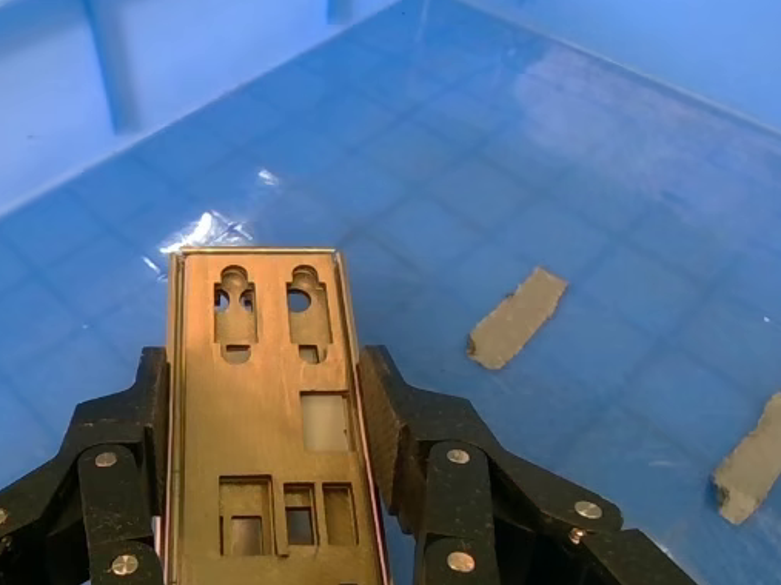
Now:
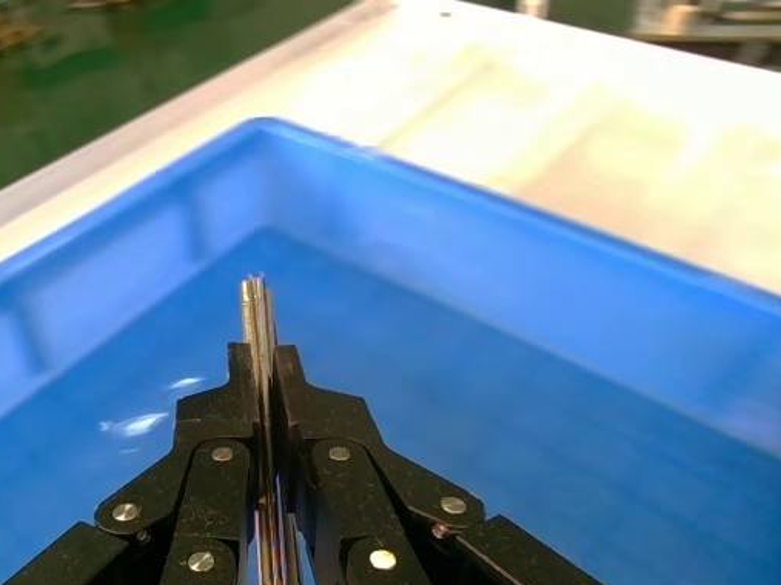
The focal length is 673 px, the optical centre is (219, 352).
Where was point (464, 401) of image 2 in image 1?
[696, 216]
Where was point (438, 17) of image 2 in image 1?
out of view
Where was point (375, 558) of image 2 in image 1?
on the gripper
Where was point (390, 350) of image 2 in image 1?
[588, 146]
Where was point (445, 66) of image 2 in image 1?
out of view
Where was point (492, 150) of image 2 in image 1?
out of view
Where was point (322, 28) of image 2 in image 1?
out of view
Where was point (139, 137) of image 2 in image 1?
out of view
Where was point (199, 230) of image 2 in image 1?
out of view
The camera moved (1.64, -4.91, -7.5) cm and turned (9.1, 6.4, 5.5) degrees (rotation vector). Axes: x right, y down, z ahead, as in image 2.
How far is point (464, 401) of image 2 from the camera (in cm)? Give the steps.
Same point in image 1: (696, 216)
Lens distortion: small
Corrected for the turn = (696, 216) rotated by (-9.1, -6.4, -5.5) degrees = (573, 292)
Parallax in x = 573 - 464 = 109 px
Pixels from centre = 573 - 219 = 354 px
Depth = (focal length · move right - pixels from centre · move ahead) / parallax = (673 · 1.64 - 354 · (-7.5)) / 109 = (1103.72 - (-2655)) / 109 = 3758.72 / 109 = 34.5 cm
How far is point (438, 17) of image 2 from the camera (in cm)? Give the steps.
Same point in image 1: out of view, so can't triangulate
Estimated depth ≈ 76.2 cm
